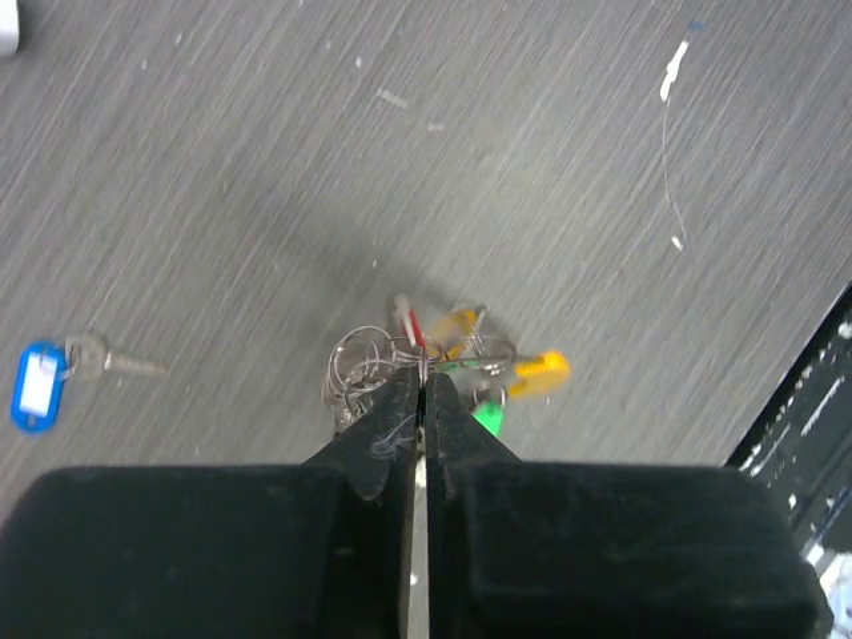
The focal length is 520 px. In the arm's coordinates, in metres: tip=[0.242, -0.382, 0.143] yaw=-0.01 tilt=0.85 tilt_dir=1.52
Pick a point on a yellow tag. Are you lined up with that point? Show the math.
Yellow tag: pixel (542, 373)
Spot straight below the gripper: (418, 380)
Offset right in the image ≈ 0.072 m
Offset up in the image ≈ -0.014 m
Image right, in the arm's axes = (cos(yaw), sin(yaw)) = (cos(-0.01), sin(-0.01)) = (1.000, -0.010)
Image up, in the arm's axes = (-sin(yaw), cos(yaw)) = (0.010, 1.000)
Move = offset right · image right + offset up · image up = 0.072 · (1.000, -0.010) + (-0.014) · (0.010, 1.000) = (0.072, -0.015) m
New position = tip + move = (0.242, -0.382) + (0.072, -0.015) = (0.314, -0.397) m
Distance to move = √(0.072² + (-0.015)²) = 0.074 m
Lined up (within 0.02 m)? 0.074 ≥ 0.02, so no
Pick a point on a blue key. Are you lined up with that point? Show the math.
Blue key: pixel (43, 369)
Spot straight below the gripper: (418, 380)
Offset right in the image ≈ -0.186 m
Offset up in the image ≈ -0.013 m, ignoring height (the point only appears above the landing spot because of the viewpoint)
Image right, in the arm's axes = (cos(yaw), sin(yaw)) = (cos(-0.01), sin(-0.01)) = (1.000, -0.010)
Image up, in the arm's axes = (-sin(yaw), cos(yaw)) = (0.010, 1.000)
Move = offset right · image right + offset up · image up = -0.186 · (1.000, -0.010) + (-0.013) · (0.010, 1.000) = (-0.186, -0.011) m
New position = tip + move = (0.242, -0.382) + (-0.186, -0.011) = (0.056, -0.393) m
Distance to move = √((-0.186)² + (-0.011)²) = 0.186 m
Lined up (within 0.02 m)? 0.186 ≥ 0.02, so no
